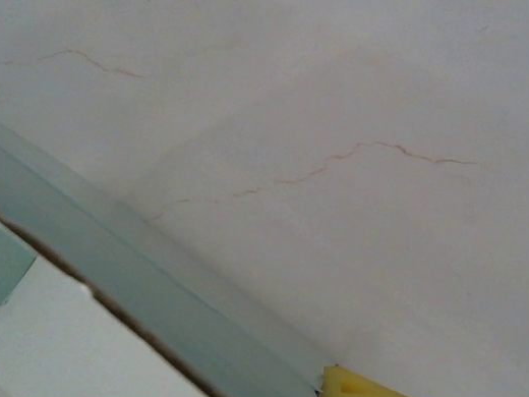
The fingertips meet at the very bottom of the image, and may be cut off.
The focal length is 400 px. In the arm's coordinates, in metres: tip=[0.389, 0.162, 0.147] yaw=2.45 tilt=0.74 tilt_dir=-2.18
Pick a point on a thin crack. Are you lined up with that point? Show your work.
Thin crack: pixel (101, 66)
Going straight down, the gripper lands at: (335, 369)
Error right in the image ~ -0.169 m
Error up in the image ~ 0.211 m
Image right, in the arm's axes = (cos(yaw), sin(yaw)) = (cos(2.45), sin(2.45)) = (-0.770, 0.638)
Image up, in the arm's axes = (-sin(yaw), cos(yaw)) = (-0.638, -0.770)
Move = error right * image right + error up * image up = -0.169 * (-0.770, 0.638) + 0.211 * (-0.638, -0.770) = (-0.004, -0.270) m
Target = tip + move = (0.389, 0.162) + (-0.004, -0.270) = (0.385, -0.108) m
Distance to move = sqrt((-0.004)**2 + (-0.270)**2) = 0.270 m
Lined up (within 0.02 m)? 0.270 >= 0.02, so no
